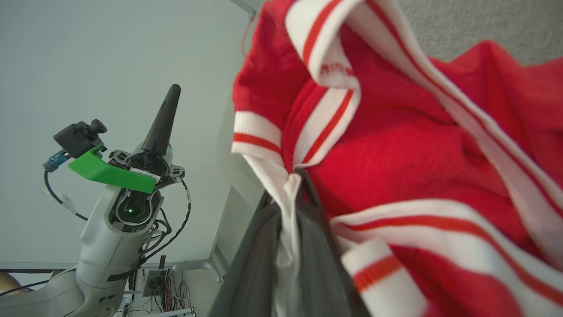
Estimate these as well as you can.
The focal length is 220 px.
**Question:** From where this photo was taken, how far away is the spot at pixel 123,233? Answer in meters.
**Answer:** 0.288 m

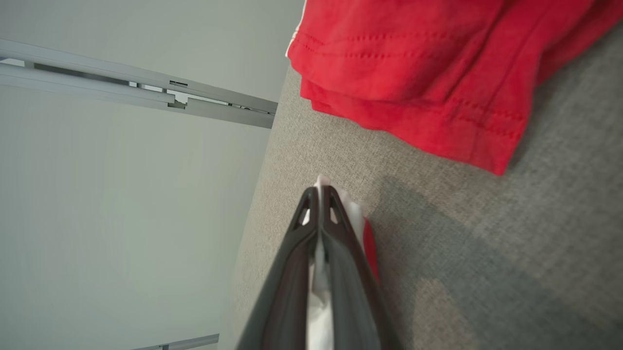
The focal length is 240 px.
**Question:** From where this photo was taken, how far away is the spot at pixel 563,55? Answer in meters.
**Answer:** 0.062 m

